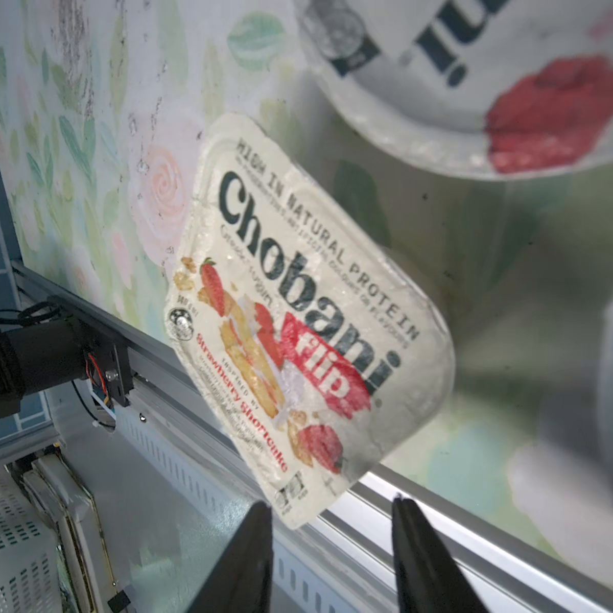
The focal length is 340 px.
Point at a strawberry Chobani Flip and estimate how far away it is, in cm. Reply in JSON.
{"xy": [310, 337], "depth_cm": 10.4}
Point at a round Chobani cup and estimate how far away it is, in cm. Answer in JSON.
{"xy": [484, 88], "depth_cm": 5.6}
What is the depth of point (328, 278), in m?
0.095
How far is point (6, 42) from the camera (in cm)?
33.4
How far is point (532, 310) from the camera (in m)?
0.104
